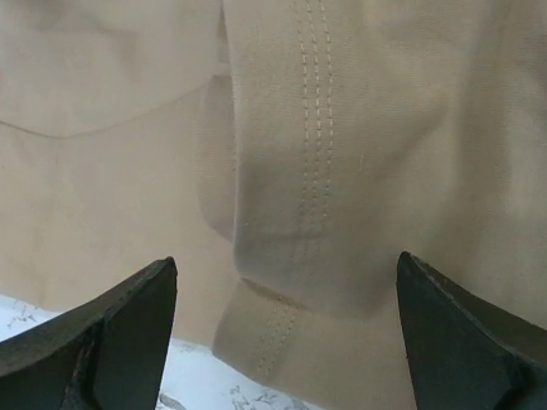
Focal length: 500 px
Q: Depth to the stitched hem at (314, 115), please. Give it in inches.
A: 5.1 inches
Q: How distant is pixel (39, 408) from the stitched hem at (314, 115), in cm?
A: 9.0 centimetres
